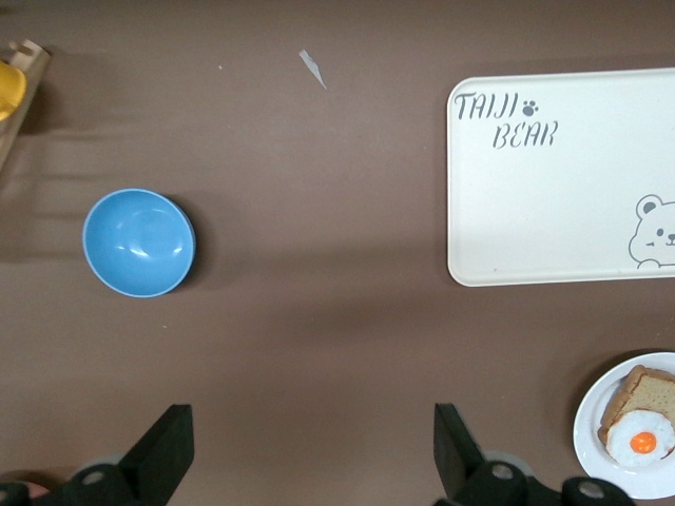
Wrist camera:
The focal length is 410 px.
The spot at x=253, y=376 appears at a camera distance of 0.576 metres.
The vector from the spot at x=484, y=152 to the spot at x=579, y=162 has a length of 0.125 metres.
In camera coordinates, the spot at x=269, y=384 has a depth of 0.578 metres.
By my estimate, the spot at x=217, y=133 is 0.519 metres from the camera.
Going straight from the spot at x=253, y=376 to the spot at x=655, y=191 covers 0.594 metres.
Along the camera's viewing axis, the spot at x=484, y=152 is 0.522 metres out.
The distance between the lens and the spot at x=579, y=162 is 0.523 metres.
